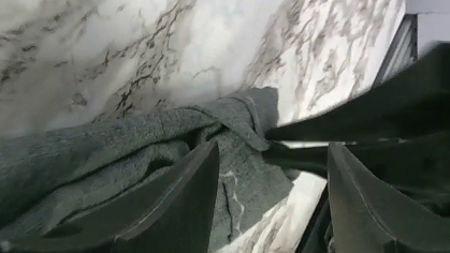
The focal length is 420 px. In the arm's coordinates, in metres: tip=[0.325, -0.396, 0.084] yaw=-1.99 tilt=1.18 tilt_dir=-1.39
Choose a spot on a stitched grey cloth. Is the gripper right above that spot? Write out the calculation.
Stitched grey cloth: pixel (9, 189)
Where the gripper would land: (152, 124)
Gap right in the image ~ -0.058 m
Gap up in the image ~ -0.001 m
Image right, in the arm's axes = (cos(yaw), sin(yaw)) = (cos(-1.99), sin(-1.99)) = (-0.407, -0.913)
Image up, in the arm's axes = (-sin(yaw), cos(yaw)) = (0.913, -0.407)
Move = gap right * image right + gap up * image up = -0.058 * (-0.407, -0.913) + (-0.001) * (0.913, -0.407) = (0.023, 0.053) m
Target = tip + move = (0.325, -0.396) + (0.023, 0.053) = (0.348, -0.343) m
Length of the move = sqrt(0.023**2 + 0.053**2) = 0.058 m
Lined up (within 0.02 m)? 0.058 >= 0.02, so no
